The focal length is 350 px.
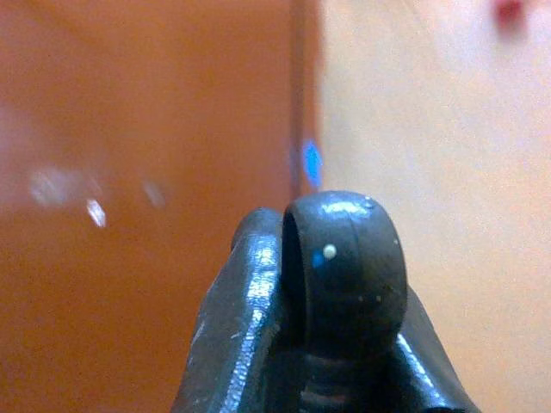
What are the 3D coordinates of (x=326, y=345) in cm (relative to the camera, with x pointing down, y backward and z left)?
(2.4, -5.7, -0.8)

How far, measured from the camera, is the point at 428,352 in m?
0.056

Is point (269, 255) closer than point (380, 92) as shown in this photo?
Yes

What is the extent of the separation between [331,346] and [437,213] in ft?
1.715

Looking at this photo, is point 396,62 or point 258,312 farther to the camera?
point 396,62

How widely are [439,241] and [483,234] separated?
2.43 inches

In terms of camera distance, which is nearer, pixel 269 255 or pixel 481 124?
pixel 269 255

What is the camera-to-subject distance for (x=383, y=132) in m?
0.550

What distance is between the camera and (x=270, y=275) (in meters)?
0.061

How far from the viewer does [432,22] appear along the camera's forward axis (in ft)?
1.798

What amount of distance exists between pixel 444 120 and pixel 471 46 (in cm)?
12.1

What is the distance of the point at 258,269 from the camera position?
0.204 feet

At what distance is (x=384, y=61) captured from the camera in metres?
0.560

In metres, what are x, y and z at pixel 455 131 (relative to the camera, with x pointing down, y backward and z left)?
(-0.106, -0.526, -0.272)

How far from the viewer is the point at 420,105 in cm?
54.1

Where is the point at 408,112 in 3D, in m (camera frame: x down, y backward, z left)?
(-0.139, -0.544, -0.207)

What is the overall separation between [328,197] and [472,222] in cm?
53.0

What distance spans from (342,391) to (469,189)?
537mm

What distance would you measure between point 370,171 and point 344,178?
0.138 ft

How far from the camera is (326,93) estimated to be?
59.2cm

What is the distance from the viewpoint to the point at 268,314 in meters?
0.056
